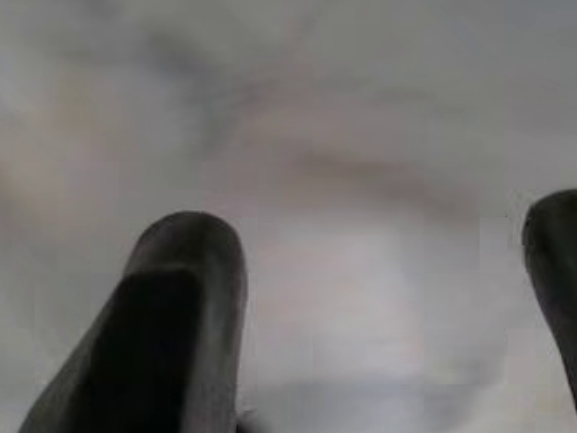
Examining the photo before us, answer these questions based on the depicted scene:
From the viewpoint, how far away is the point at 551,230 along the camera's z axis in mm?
94

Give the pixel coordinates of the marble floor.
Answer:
[313,53]

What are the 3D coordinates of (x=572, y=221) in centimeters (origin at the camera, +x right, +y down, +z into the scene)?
(3.7, 0.1, 9.0)

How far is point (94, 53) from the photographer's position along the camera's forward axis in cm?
75.0

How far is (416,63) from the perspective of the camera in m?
0.744

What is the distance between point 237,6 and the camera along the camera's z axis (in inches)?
29.54

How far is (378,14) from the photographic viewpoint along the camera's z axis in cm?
75.0

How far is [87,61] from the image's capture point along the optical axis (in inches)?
29.47

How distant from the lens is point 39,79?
0.748 meters

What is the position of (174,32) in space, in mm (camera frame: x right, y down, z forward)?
(-119, -193, 749)

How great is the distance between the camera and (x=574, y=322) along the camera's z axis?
85 mm
